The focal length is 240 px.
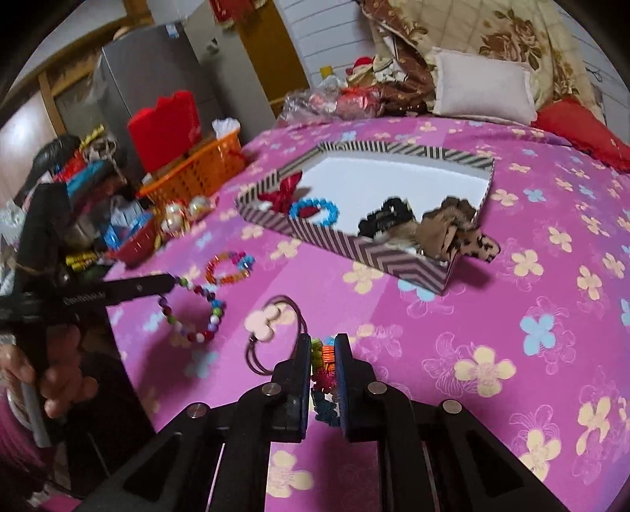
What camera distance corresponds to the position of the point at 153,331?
26.9cm

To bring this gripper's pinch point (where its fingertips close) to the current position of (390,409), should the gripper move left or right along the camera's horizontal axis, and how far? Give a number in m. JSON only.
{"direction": "right", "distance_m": 0.021}

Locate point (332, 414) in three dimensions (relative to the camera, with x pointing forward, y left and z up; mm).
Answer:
(107, -8, -67)

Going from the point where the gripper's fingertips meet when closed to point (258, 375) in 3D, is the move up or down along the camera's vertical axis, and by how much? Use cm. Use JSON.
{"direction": "down", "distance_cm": 4.1}

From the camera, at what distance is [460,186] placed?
0.266m

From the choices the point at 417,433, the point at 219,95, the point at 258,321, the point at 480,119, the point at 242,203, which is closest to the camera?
the point at 417,433

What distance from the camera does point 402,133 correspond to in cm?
47.7

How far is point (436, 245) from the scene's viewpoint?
15.6 centimetres

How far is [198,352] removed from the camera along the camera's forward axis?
0.222 m

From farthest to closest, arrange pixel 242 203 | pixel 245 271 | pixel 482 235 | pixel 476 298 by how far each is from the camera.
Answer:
pixel 242 203, pixel 245 271, pixel 476 298, pixel 482 235

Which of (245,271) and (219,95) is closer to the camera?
(245,271)

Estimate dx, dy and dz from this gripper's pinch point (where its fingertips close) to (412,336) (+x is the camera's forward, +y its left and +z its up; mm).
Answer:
(38, -70, -5)

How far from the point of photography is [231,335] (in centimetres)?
22.3

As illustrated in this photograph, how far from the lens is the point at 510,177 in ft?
0.835

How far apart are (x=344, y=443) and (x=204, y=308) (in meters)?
0.215

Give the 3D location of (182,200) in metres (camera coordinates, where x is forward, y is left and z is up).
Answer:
(0.481, 0.311, 0.184)

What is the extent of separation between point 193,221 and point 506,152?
659 millimetres

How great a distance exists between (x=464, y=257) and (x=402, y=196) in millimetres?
128

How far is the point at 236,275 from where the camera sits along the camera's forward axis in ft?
0.916

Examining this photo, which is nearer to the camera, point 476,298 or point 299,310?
point 476,298

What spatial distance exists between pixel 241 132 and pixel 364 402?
1.926m

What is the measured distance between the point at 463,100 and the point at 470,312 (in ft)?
2.816

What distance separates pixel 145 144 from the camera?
1.330 feet

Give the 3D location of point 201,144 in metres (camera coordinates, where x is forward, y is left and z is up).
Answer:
(0.504, 0.298, 0.350)

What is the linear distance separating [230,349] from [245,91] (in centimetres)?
170.4

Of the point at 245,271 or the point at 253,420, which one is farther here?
the point at 245,271

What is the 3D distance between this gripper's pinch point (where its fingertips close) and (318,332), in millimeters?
68
